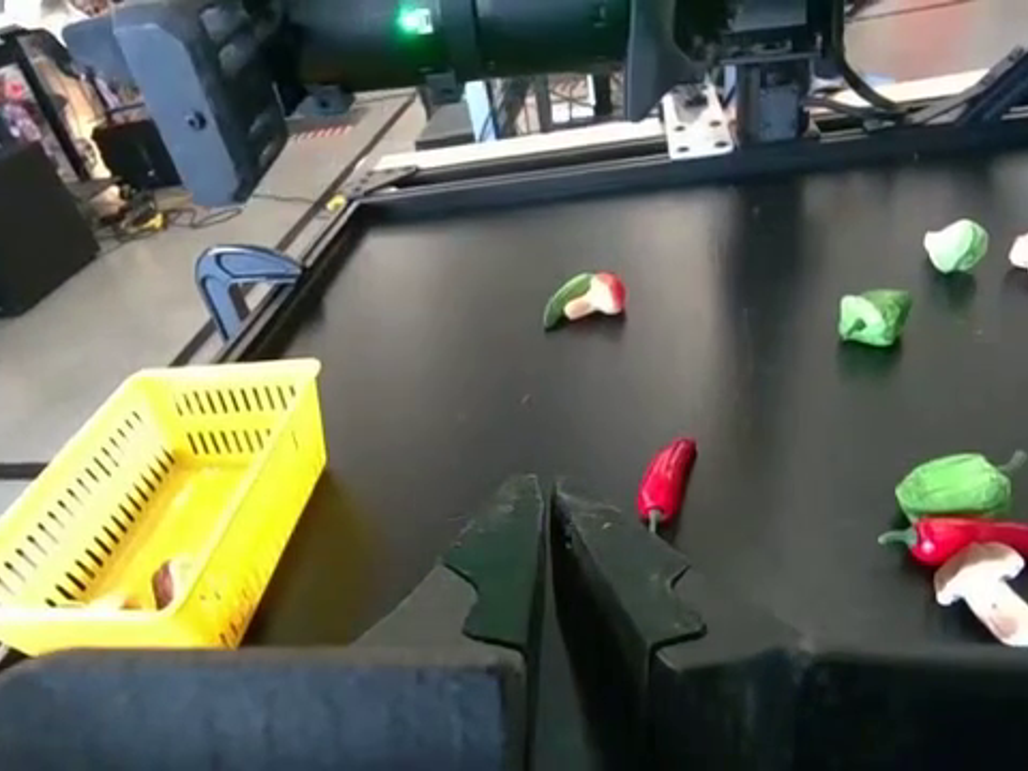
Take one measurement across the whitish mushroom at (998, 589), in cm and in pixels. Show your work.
Real size ≈ 2.5 cm
Endpoints: (979, 620), (1019, 557)
Size in the image = √((1019 - 979)² + (620 - 557)²) = 75 px
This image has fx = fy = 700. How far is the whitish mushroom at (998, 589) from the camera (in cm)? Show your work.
Distance = focal length · real size / size in the image = 700 · 2.5 / 75 = 23.3 cm
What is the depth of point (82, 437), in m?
0.33
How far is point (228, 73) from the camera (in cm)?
18.9
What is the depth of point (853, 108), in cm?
54.7
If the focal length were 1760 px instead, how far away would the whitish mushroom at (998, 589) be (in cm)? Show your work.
Distance = focal length · real size / size in the image = 1760 · 2.5 / 75 = 58.7 cm
